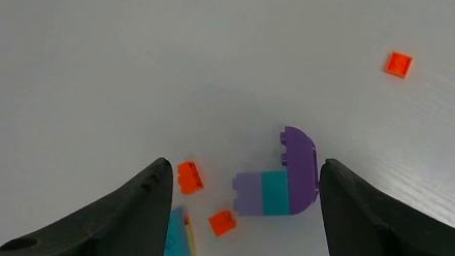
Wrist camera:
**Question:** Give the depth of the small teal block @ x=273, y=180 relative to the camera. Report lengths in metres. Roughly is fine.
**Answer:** Around 0.29 metres.

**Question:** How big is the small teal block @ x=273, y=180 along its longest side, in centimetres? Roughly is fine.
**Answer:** Around 3 centimetres.

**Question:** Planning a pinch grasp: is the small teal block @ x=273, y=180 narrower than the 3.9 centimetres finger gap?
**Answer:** Yes.

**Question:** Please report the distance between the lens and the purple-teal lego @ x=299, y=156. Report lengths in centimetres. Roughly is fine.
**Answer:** Around 29 centimetres.

